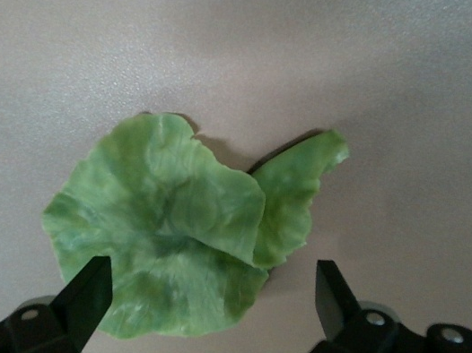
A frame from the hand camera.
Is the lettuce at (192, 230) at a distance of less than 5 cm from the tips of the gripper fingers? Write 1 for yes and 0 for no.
1
